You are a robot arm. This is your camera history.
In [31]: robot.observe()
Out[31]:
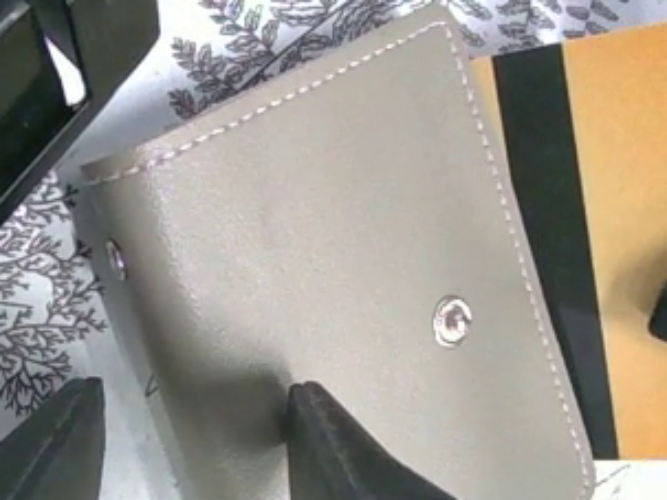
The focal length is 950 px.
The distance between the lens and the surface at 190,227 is 14 cm.
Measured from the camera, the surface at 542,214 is 18 cm away.
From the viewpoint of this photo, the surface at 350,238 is 16 cm away.
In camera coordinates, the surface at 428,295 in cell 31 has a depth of 17 cm.
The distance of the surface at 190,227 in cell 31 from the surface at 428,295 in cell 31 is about 5 cm.
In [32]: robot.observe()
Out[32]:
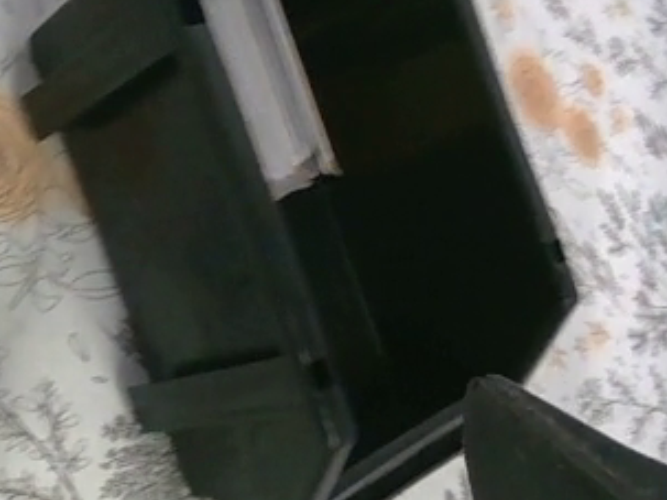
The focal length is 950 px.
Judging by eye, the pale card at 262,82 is 25 cm from the camera.
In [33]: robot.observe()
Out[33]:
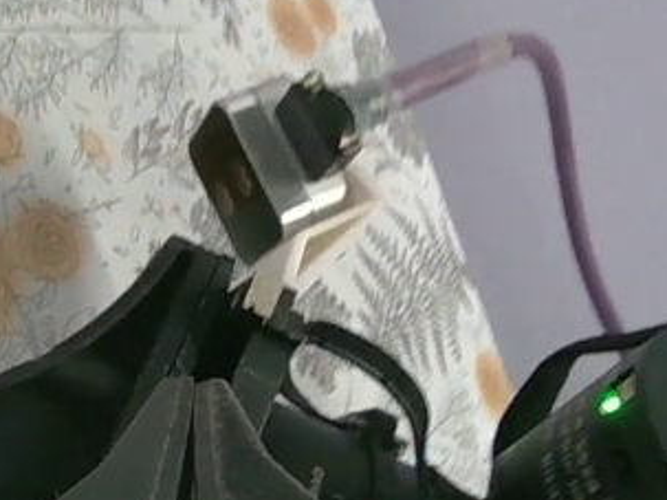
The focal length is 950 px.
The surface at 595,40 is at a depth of 60 cm.
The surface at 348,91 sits 25 cm from the camera.
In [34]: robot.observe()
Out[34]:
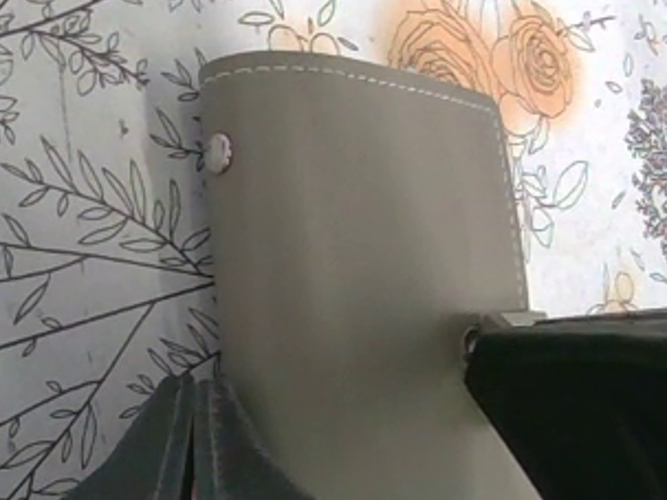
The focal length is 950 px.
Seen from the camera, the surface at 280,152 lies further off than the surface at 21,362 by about 2 cm.
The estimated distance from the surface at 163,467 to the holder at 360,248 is 7 cm.
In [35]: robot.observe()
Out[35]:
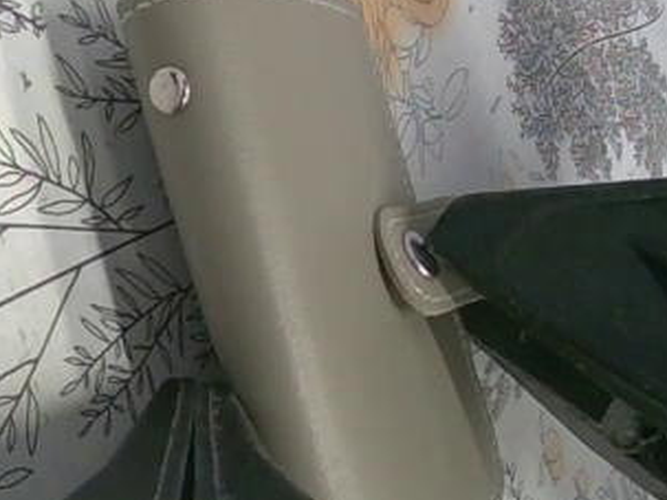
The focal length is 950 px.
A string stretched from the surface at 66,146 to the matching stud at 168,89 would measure 2 cm.
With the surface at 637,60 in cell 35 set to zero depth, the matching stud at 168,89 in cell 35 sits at -23 cm.
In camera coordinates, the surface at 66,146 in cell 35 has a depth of 14 cm.
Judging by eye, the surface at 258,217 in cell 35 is 14 cm from the camera.
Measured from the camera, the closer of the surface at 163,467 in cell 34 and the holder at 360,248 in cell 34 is the surface at 163,467 in cell 34.
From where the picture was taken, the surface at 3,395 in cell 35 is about 12 cm away.
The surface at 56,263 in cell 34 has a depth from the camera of 14 cm.
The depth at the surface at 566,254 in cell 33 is 61 cm.
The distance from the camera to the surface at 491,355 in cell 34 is 16 cm.
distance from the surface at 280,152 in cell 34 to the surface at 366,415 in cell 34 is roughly 5 cm
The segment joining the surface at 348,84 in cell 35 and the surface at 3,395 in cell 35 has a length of 9 cm.
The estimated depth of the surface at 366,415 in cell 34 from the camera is 16 cm.
